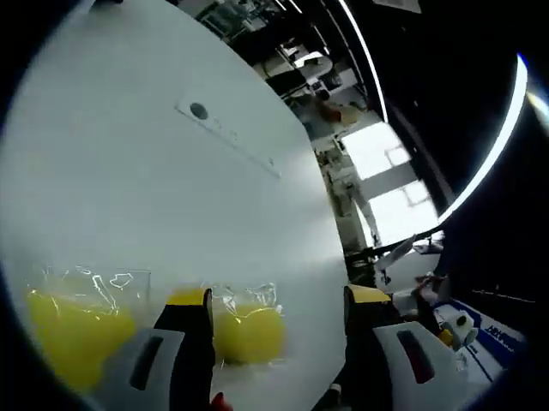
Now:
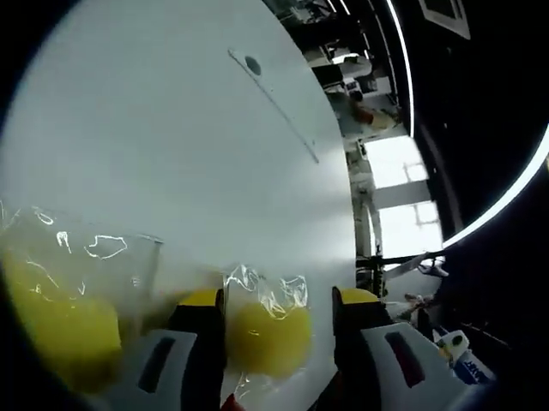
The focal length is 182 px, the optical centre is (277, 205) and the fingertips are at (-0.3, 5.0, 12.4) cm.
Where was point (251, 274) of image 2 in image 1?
[221, 287]
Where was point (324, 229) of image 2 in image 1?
[301, 237]
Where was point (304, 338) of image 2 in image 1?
[275, 332]
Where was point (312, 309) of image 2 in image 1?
[286, 309]
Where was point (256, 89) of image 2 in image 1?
[204, 132]
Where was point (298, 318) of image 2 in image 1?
[268, 317]
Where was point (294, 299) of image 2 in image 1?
[262, 302]
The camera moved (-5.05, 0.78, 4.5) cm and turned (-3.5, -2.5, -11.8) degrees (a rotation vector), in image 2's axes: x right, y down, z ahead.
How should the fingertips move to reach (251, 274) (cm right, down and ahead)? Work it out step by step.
Match in image 1: (221, 287)
Lens distortion: too large to triangulate
Estimated depth: about 15.8 cm
Right of the camera: about -2.5 cm
Down from the camera: about 6.4 cm
From the fingertips = (right, down, depth) - fingertips = (-2.5, 6.4, 15.8) - (-0.3, 5.0, 12.4) = (-2.2, 1.4, 3.4) cm
Between the fingers? no
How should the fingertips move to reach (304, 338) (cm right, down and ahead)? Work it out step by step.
Match in image 1: (275, 332)
Lens distortion: too large to triangulate
Estimated depth: about 14.0 cm
Right of the camera: about 2.5 cm
Down from the camera: about 12.9 cm
From the fingertips = (right, down, depth) - fingertips = (2.5, 12.9, 14.0) - (-0.3, 5.0, 12.4) = (2.8, 7.9, 1.6) cm
Between the fingers? no
